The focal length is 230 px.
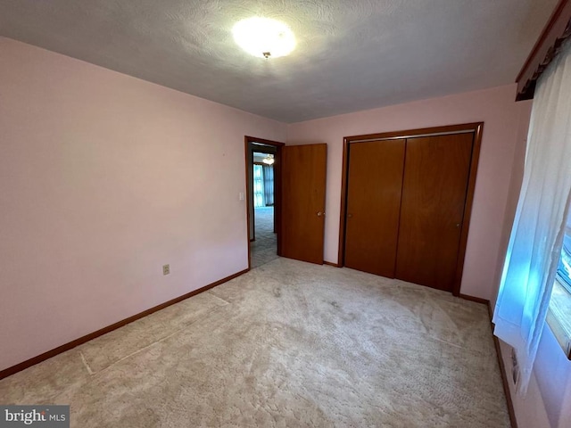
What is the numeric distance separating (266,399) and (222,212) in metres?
2.04

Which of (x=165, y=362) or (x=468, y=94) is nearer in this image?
(x=165, y=362)

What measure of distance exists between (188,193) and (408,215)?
271cm

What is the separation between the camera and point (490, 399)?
143 cm

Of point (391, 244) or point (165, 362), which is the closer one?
point (165, 362)

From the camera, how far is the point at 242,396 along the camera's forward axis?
1450 mm

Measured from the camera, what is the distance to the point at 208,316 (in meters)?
2.30

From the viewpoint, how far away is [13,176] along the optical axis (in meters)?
1.53

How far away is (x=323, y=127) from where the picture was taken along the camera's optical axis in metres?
3.49

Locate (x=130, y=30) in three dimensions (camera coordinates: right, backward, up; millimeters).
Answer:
(-940, -1387, 1113)

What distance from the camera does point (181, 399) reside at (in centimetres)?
143

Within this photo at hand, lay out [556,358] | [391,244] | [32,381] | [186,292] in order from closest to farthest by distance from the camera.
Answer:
[556,358] < [32,381] < [186,292] < [391,244]

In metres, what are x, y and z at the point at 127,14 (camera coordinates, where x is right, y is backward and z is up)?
(-0.87, -1.25, 1.09)

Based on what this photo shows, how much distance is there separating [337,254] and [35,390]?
10.7 feet

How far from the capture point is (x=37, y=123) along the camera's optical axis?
1591 millimetres

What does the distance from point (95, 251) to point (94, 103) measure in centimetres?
120

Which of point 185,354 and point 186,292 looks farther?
point 186,292

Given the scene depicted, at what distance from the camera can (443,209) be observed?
2.71 metres

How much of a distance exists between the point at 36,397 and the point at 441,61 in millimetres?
3613

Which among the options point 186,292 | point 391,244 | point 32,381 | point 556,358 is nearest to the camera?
point 556,358

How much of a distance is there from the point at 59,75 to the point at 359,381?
9.98 feet

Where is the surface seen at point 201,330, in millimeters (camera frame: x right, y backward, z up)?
(-768, -2082, -1061)

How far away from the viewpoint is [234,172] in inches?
118
